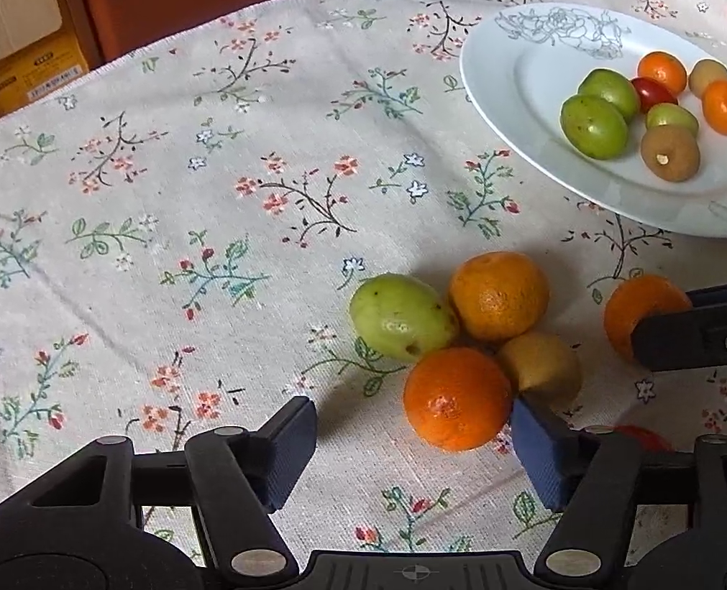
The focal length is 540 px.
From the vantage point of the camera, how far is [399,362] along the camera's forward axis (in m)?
0.18

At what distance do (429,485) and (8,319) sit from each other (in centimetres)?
18.1

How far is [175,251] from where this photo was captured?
0.693 ft

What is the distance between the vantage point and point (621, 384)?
0.17 meters

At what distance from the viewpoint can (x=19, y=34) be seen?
31.9 cm

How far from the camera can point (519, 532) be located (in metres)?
0.15

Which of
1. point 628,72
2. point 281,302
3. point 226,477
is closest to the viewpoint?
point 226,477

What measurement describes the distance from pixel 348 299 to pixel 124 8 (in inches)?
8.64

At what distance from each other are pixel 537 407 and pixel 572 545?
7.6cm

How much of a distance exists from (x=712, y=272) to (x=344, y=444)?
17.1 centimetres

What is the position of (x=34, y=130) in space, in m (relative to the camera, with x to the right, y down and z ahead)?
(-0.187, -0.089, 0.251)

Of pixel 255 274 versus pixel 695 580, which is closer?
pixel 695 580

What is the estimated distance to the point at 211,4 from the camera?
11.04 inches

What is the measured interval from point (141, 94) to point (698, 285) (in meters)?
0.29

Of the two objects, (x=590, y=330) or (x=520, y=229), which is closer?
(x=590, y=330)

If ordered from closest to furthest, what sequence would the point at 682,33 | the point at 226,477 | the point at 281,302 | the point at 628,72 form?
1. the point at 226,477
2. the point at 281,302
3. the point at 628,72
4. the point at 682,33

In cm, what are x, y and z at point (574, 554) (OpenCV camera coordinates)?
(2.7, 3.4, 6.1)

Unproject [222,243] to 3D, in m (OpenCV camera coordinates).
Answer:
(-0.058, -0.020, 0.213)

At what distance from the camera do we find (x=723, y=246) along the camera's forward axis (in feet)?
0.68

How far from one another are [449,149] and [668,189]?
0.351 feet

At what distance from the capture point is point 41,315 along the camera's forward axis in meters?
0.19

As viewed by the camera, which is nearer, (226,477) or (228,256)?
(226,477)

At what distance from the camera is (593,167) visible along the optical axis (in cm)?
22.2
